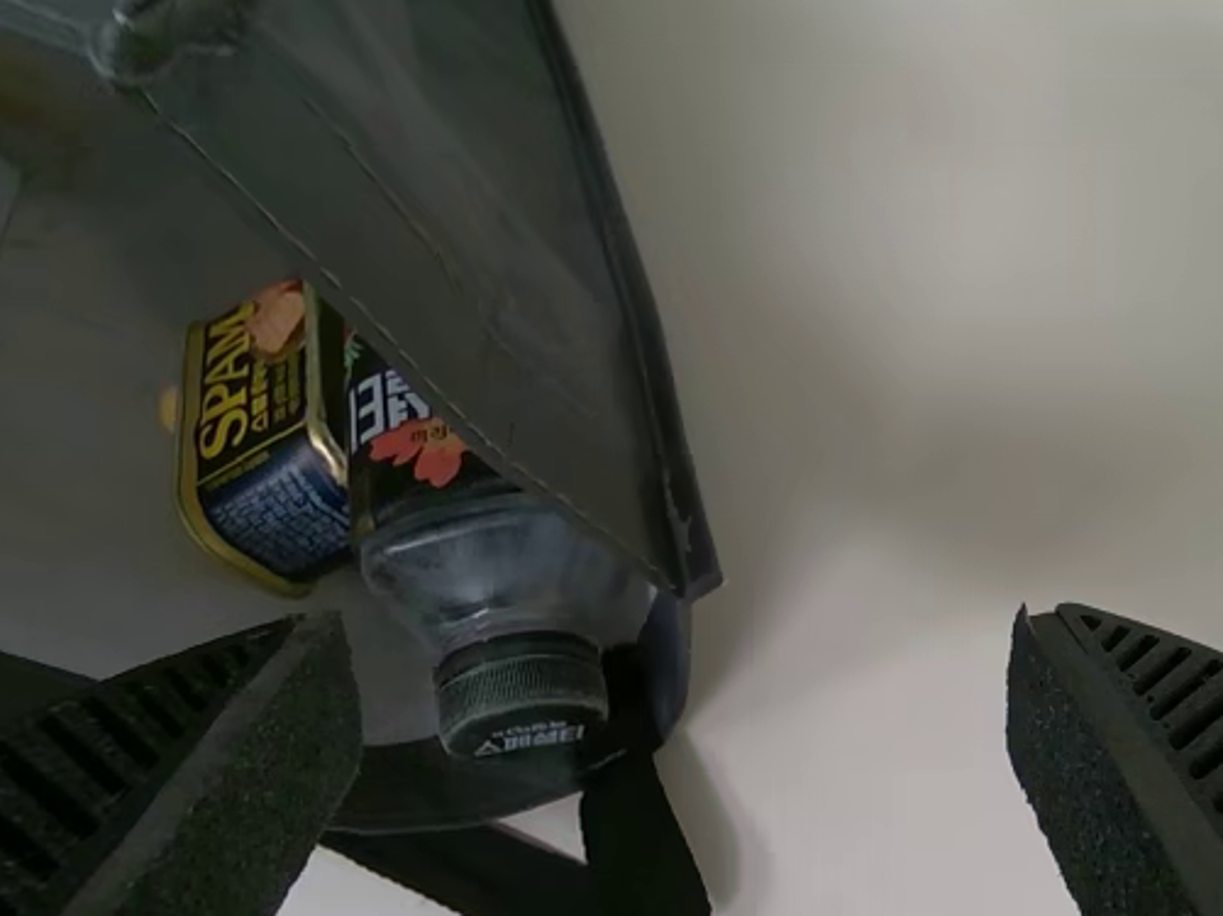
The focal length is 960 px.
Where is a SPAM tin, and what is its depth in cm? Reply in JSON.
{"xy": [257, 453], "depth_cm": 26.8}
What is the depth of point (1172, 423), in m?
0.234
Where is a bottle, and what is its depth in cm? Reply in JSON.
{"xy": [513, 599], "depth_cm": 22.6}
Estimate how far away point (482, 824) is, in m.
0.270
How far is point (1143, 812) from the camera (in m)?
0.078
